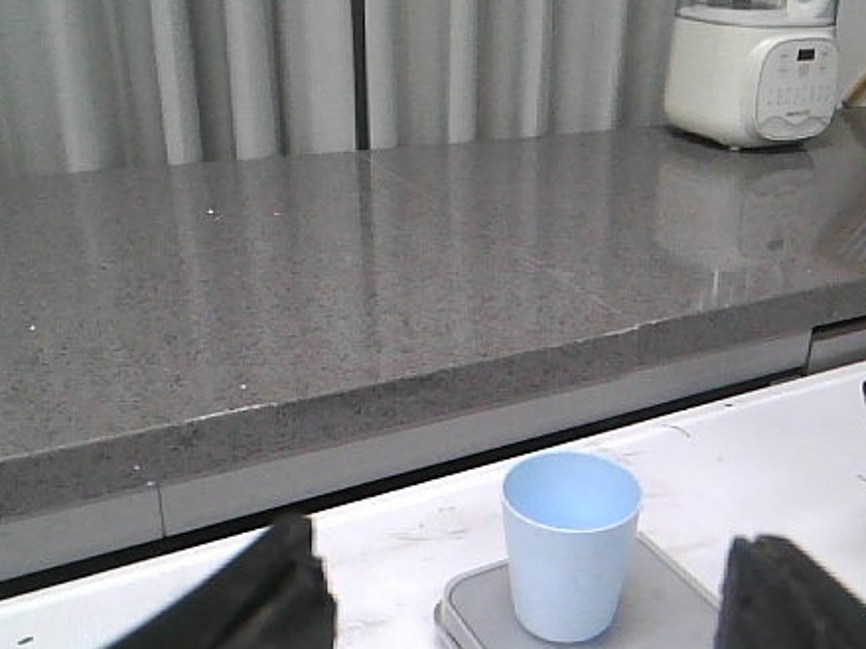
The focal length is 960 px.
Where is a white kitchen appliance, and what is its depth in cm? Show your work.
Pixel: (754, 64)
Endpoints: (671, 39), (835, 46)
Span in pixels = √((835 - 671)² + (46 - 39)²) = 164 px
Real span ≈ 22.1 cm
Distance = focal length × real span / span in pixels = 960 × 22.1 / 164 = 129.4 cm
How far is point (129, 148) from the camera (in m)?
1.153
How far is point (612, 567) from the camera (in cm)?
50.2
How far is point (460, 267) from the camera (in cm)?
89.2
